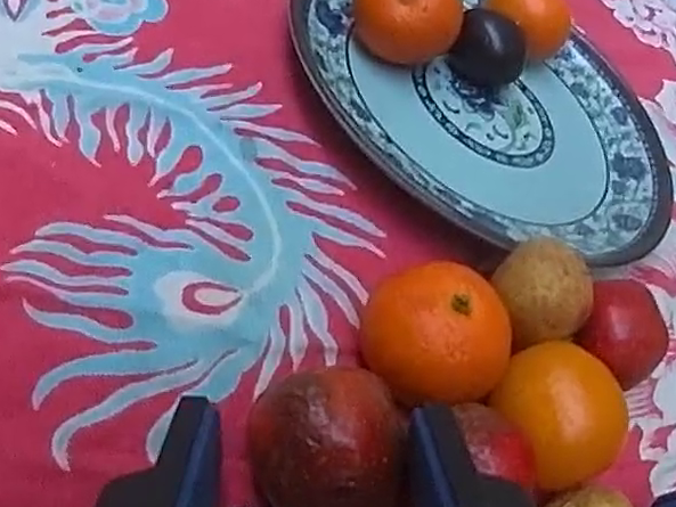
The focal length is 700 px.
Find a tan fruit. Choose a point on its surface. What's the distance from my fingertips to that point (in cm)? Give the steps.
Where the fingertips would meet: at (306, 422), depth ≈ 13.1 cm
Tan fruit: at (542, 277), depth ≈ 15.4 cm
Forward = object depth - fingertip depth = 15.4 - 13.1 = 2.3 cm
Right of the fingertips ≈ 5.4 cm
Down from the fingertips ≈ -2.6 cm
Distance = sqrt(forward^2 + right^2 + down^2) = sqrt(2.3^2 + 5.4^2 + (-2.6)^2) = 6.4 cm
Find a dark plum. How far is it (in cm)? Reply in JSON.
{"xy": [486, 48], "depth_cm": 22.0}
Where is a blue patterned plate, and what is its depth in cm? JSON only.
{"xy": [567, 203], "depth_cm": 21.5}
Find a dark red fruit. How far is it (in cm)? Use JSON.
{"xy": [326, 465], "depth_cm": 11.8}
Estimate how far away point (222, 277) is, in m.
0.157
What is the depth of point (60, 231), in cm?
14.8
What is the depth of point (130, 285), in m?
0.147
